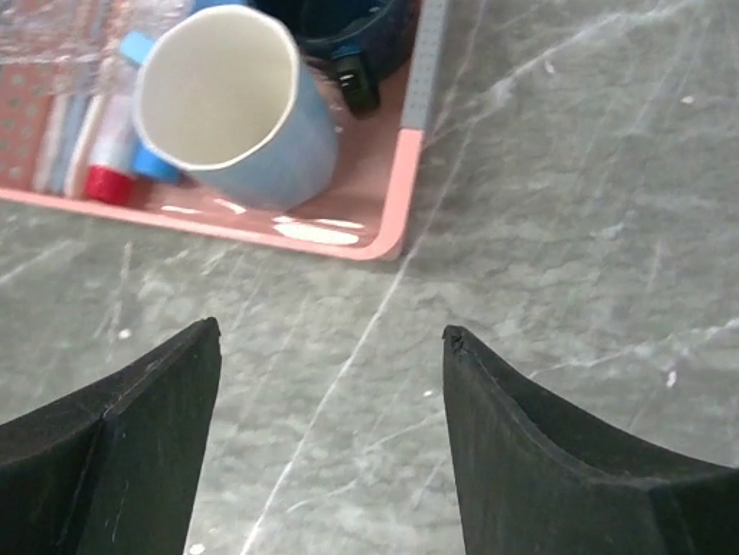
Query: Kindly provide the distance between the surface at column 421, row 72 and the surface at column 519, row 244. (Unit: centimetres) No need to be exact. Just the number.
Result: 12
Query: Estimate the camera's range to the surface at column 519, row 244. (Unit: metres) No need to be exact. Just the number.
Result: 0.36
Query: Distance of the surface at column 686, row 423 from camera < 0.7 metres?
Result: yes
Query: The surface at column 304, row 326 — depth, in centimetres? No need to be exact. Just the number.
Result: 38
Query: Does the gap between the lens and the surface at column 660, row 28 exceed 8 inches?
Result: yes
